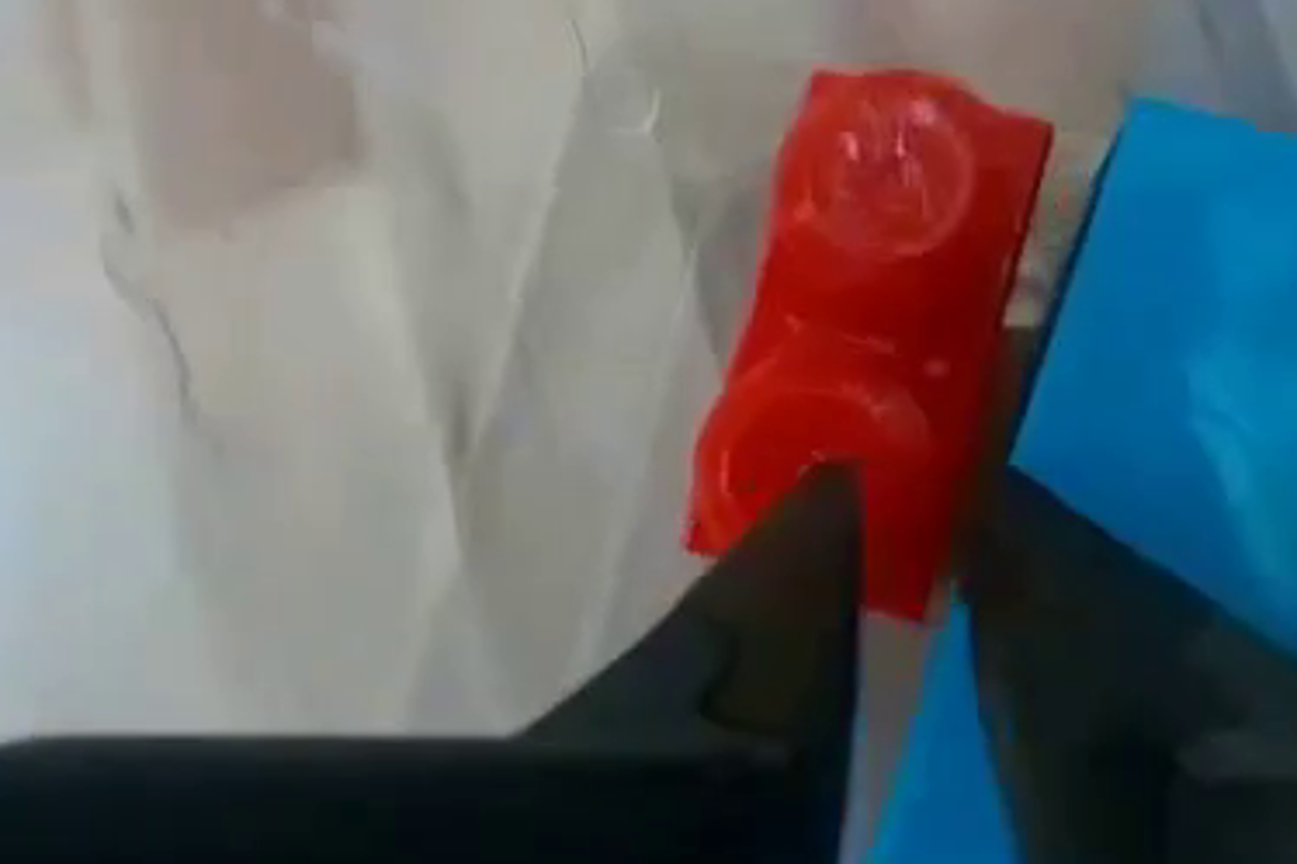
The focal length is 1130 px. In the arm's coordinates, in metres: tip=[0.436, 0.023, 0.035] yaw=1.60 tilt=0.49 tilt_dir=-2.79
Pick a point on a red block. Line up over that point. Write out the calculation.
Red block: at (868, 348)
Where the gripper would land: (922, 517)
Error right in the picture ≈ -0.005 m
Error up in the picture ≈ 0.016 m
Picture right, in the arm's axes = (cos(yaw), sin(yaw)) = (cos(1.60), sin(1.60)) = (-0.029, 1.000)
Picture up, in the arm's axes = (-sin(yaw), cos(yaw)) = (-1.000, -0.029)
Move = error right × picture right + error up × picture up = -0.005 × (-0.029, 1.000) + 0.016 × (-1.000, -0.029) = (-0.016, -0.005) m
Target = tip + move = (0.436, 0.023) + (-0.016, -0.005) = (0.420, 0.018) m
Distance to move = √((-0.016)² + (-0.005)²) = 0.017 m
Lined up to begin with (within 0.02 m)? 0.017 < 0.02, so yes
